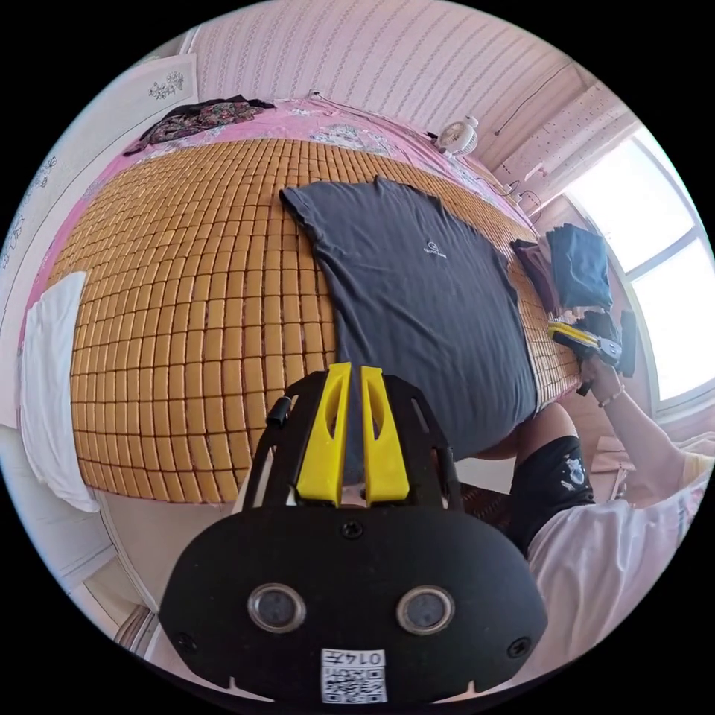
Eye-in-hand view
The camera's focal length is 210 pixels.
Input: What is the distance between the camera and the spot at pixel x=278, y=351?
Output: ~257 millimeters
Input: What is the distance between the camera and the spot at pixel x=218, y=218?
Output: ~276 millimeters
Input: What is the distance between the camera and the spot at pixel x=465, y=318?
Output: ~394 millimeters
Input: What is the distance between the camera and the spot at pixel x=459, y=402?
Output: ~331 millimeters
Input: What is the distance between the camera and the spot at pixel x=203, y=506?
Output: ~187 millimeters
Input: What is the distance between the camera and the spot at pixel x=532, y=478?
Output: ~376 millimeters
